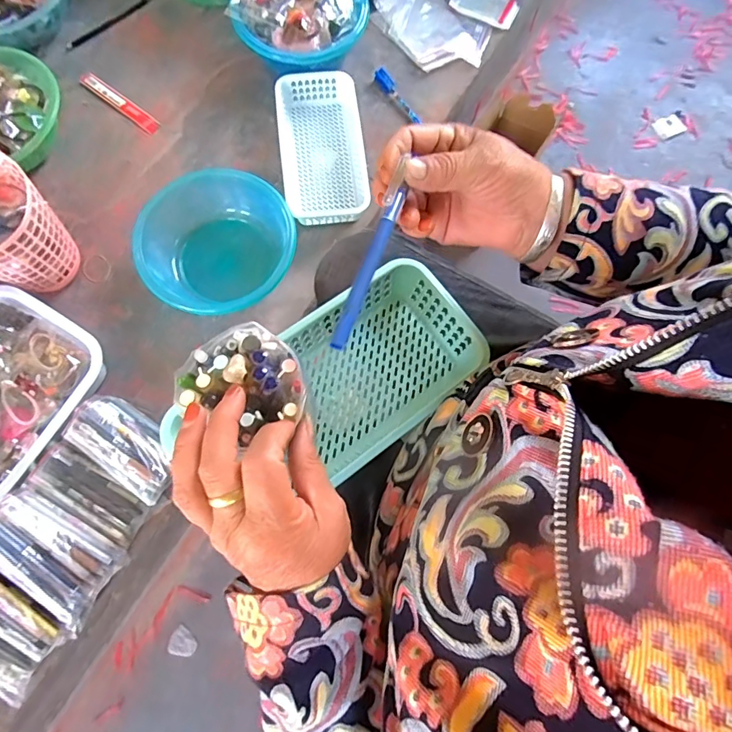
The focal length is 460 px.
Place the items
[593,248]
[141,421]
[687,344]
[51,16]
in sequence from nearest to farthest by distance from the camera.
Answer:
[687,344] < [593,248] < [141,421] < [51,16]

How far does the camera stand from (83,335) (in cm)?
63.0

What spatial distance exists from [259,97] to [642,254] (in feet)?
2.42

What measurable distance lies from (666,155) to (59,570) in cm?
135.0

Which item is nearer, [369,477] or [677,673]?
[677,673]

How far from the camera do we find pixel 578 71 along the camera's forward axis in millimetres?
1089

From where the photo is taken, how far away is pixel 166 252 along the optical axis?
67.4cm

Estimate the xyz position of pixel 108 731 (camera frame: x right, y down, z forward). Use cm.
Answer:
(-41.2, 58.6, 73.4)

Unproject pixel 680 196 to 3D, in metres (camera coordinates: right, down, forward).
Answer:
(0.216, -0.117, 0.314)

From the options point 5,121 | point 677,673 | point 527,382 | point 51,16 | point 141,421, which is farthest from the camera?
point 51,16

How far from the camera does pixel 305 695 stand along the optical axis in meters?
0.25

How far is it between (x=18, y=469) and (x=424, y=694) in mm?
618

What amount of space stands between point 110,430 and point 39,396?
105mm

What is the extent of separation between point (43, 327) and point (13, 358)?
5.4 centimetres

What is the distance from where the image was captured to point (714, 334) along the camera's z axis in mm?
153

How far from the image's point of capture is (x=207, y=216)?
72.5 centimetres

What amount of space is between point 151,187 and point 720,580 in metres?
0.86

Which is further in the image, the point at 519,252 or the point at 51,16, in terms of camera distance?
the point at 51,16

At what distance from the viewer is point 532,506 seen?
0.21 meters

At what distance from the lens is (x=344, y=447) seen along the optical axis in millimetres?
410

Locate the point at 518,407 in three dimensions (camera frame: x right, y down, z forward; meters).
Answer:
(0.075, 0.020, 0.224)

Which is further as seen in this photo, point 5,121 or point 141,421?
point 5,121

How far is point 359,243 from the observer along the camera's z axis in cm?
46.5
